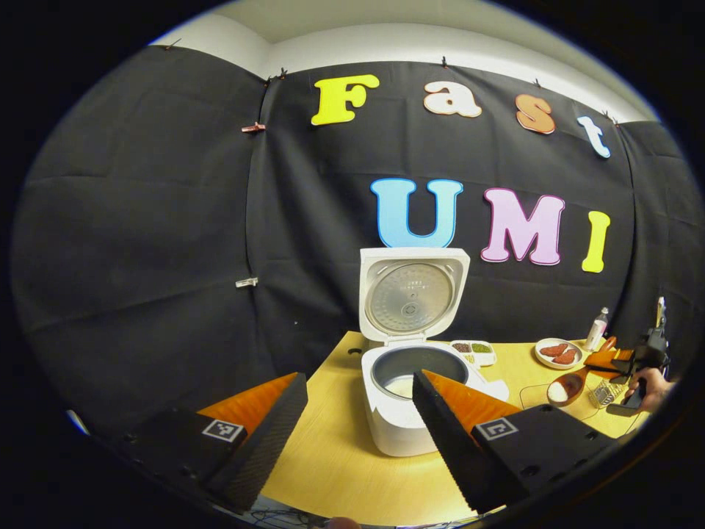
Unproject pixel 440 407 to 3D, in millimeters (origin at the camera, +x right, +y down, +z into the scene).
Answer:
(43, 79, 89)

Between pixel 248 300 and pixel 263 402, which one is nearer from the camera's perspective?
pixel 263 402

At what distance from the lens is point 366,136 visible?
30.50 inches

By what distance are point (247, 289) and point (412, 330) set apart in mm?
667

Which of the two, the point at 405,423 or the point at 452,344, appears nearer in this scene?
the point at 405,423

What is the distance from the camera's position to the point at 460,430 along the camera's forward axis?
6.5 cm

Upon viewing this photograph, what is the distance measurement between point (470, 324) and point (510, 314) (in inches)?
6.72

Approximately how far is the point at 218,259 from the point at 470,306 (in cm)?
94.5

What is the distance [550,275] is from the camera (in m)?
0.648

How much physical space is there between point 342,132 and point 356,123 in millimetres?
73

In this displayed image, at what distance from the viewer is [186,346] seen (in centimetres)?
59.1

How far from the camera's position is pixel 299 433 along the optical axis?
372 mm

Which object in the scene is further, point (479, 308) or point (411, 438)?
point (479, 308)

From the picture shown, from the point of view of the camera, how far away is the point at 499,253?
2.404ft

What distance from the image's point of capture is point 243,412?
82 mm

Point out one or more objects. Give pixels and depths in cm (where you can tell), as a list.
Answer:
- table (331, 471)
- wire holder (603, 392)
- cooker (397, 411): 29.2 cm

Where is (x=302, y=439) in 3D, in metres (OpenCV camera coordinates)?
(-0.108, 0.416, 0.352)

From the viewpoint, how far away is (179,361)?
1.810 ft
